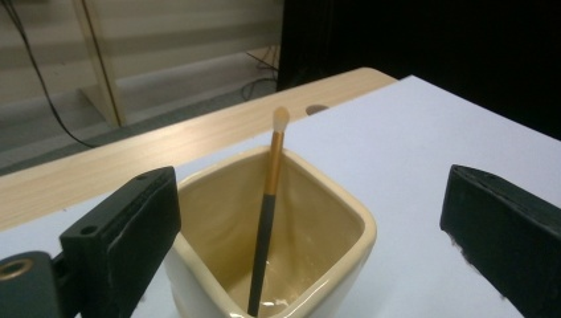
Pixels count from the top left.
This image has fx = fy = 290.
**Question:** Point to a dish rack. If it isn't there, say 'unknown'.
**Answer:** unknown

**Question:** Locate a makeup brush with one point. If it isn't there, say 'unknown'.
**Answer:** 269,213

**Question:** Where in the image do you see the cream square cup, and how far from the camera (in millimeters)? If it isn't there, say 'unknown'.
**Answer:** 334,202, 149mm

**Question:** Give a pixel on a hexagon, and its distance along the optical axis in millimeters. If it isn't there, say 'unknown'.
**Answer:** unknown

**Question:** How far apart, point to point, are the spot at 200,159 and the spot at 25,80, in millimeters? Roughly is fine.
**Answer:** 1128mm

